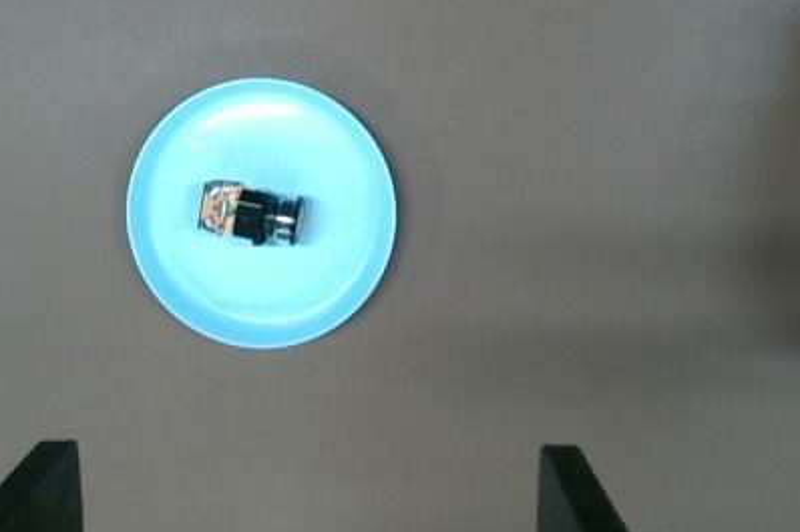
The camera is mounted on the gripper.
**Question:** Report fingertip-to-switch near (248, 211) range.
1. 13.2 cm
2. 36.4 cm
3. 21.9 cm
**Answer:** 2. 36.4 cm

